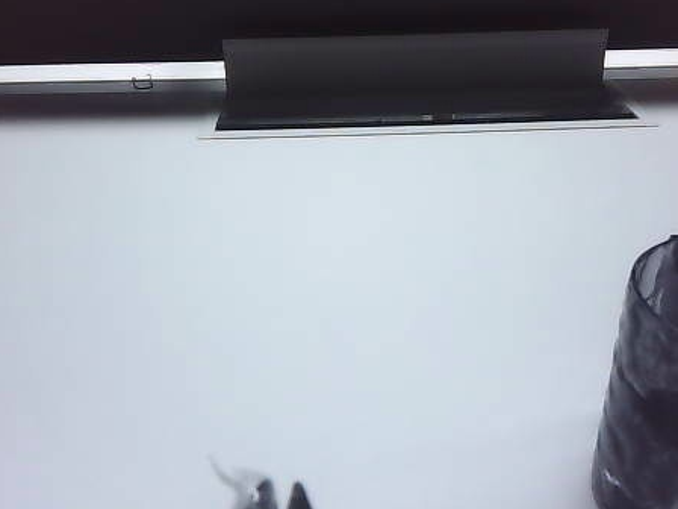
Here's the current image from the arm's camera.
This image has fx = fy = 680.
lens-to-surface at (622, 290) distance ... 39 cm
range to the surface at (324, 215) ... 46 cm
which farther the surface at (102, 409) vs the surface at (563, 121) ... the surface at (563, 121)
